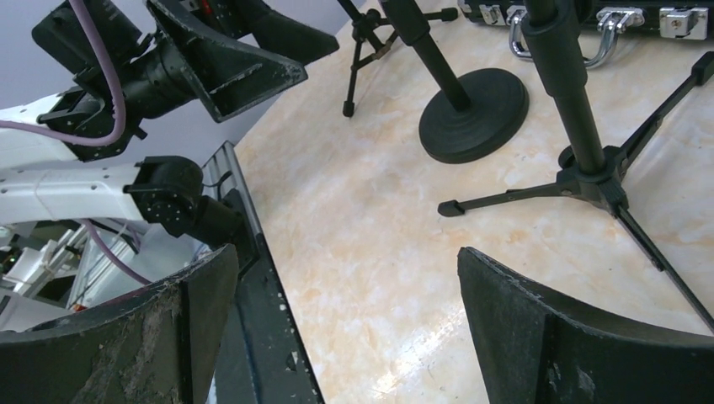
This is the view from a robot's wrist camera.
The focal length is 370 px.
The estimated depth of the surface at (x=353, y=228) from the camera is 40 cm.
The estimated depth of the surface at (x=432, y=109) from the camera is 39 cm.
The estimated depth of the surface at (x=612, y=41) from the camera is 28 cm.
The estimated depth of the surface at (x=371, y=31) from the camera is 51 cm.
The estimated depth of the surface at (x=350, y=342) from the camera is 32 cm.
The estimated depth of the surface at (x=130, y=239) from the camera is 78 cm.
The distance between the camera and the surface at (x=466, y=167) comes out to 34 cm.
